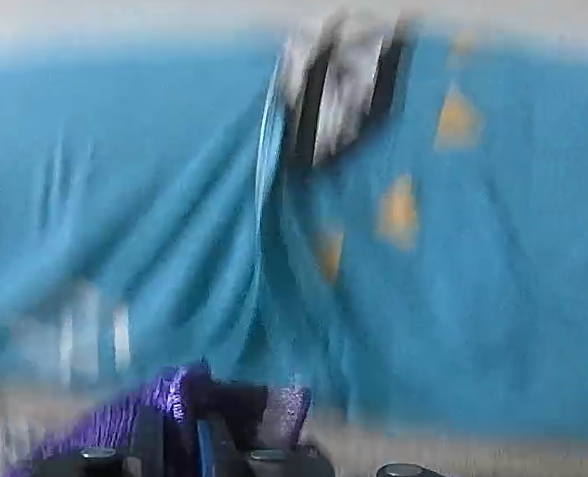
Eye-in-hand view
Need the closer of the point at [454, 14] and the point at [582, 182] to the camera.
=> The point at [582, 182].
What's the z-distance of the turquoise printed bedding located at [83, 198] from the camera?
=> Roughly 287 millimeters.
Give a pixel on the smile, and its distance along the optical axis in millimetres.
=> I'd need a view that shows the smile, and this one doesn't.
